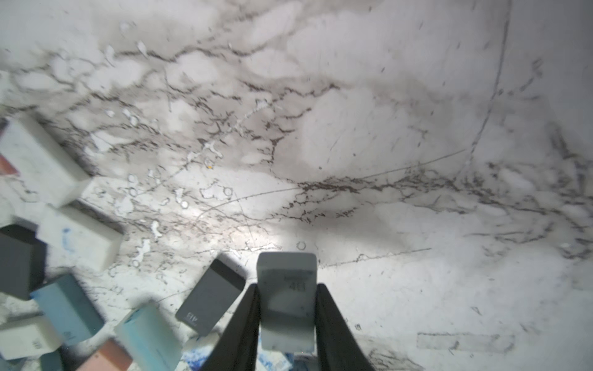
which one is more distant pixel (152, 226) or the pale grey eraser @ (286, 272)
pixel (152, 226)

